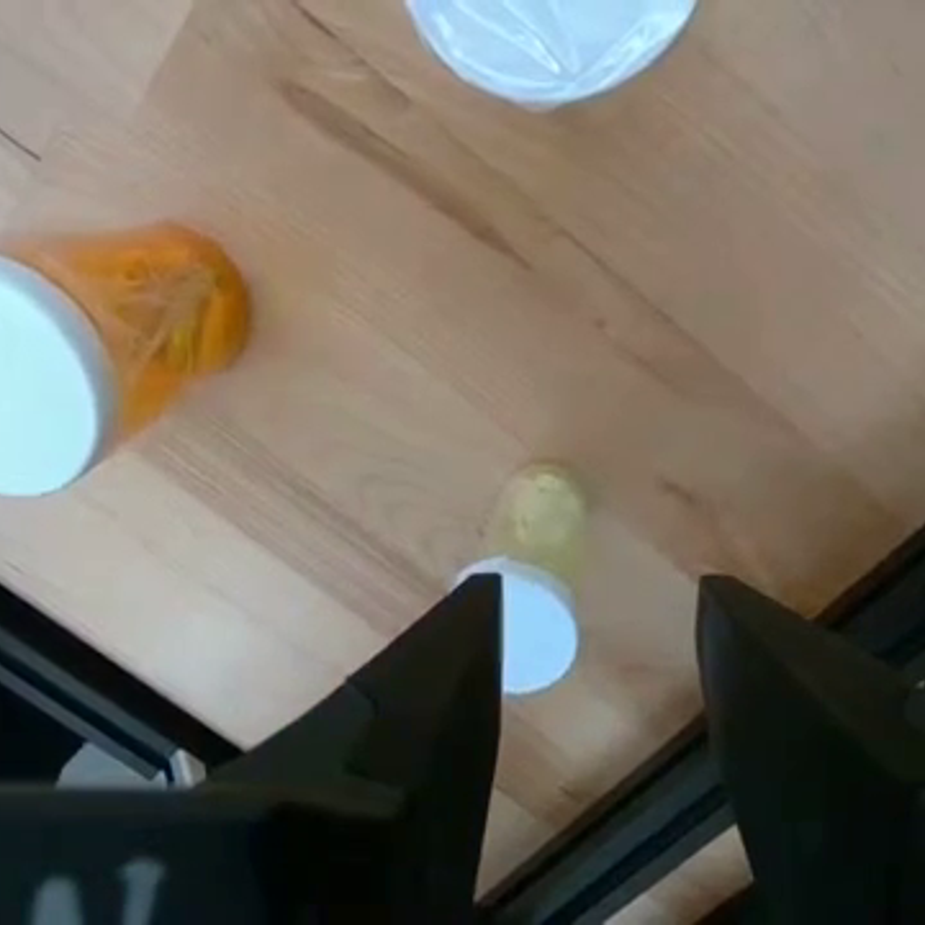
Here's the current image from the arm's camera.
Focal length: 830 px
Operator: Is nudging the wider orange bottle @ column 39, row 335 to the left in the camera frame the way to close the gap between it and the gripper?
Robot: No.
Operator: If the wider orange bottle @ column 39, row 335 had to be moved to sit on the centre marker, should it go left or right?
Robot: Right.
